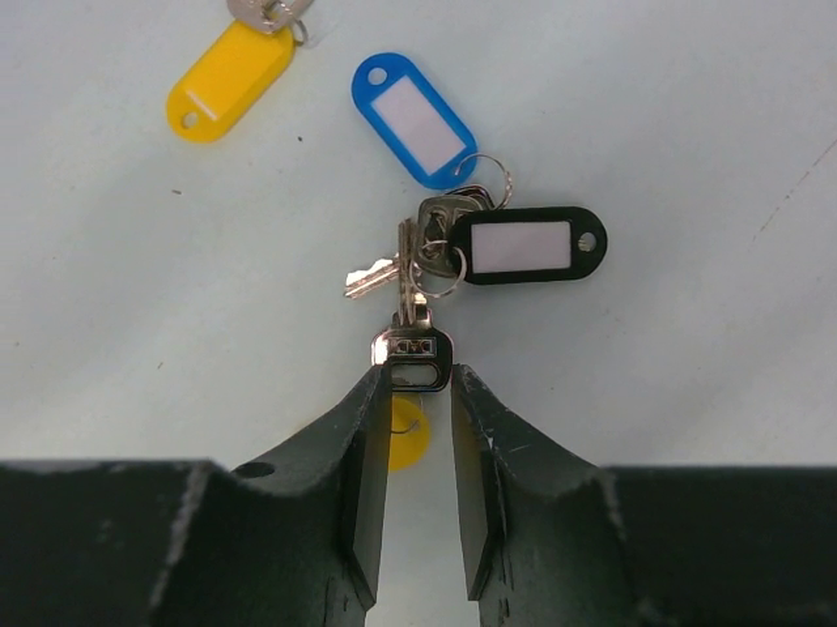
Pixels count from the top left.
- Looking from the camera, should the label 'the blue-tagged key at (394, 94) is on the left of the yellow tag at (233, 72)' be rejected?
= yes
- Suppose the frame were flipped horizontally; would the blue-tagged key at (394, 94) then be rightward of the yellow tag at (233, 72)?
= no
